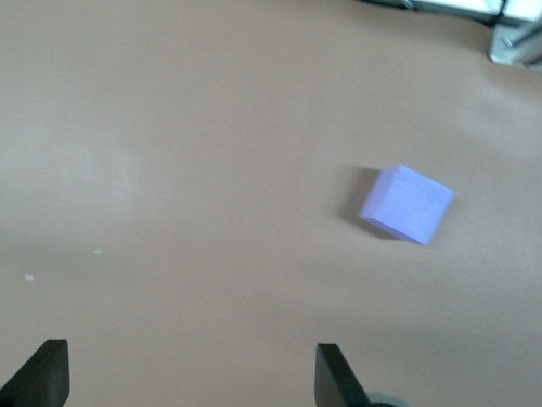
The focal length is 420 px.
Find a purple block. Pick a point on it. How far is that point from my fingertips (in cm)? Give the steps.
Where the fingertips would meet: pixel (192, 364), depth ≈ 16.4 cm
Purple block: pixel (407, 203), depth ≈ 42.4 cm
Ahead = object depth − fingertip depth = 42.4 − 16.4 = 26.0 cm
Right of the fingertips ≈ 20.1 cm
Down from the fingertips ≈ -6.4 cm
Straight-line distance = √(ahead² + right² + down²) = √(26.0² + 20.1² + (-6.4)²) = 33.5 cm
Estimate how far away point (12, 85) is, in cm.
50.9
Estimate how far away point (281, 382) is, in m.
0.484
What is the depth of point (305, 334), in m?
0.484
